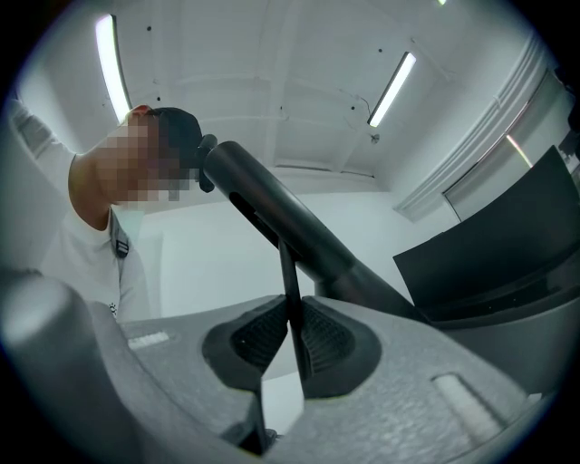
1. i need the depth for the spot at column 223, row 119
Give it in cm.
125.3 centimeters
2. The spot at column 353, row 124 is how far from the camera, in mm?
2082 millimeters
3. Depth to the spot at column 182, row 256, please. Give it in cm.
129.8 centimeters
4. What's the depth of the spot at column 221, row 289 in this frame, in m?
1.237 meters
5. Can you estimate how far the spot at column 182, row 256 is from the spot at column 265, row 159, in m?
2.044 meters
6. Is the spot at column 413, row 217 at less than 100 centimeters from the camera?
no
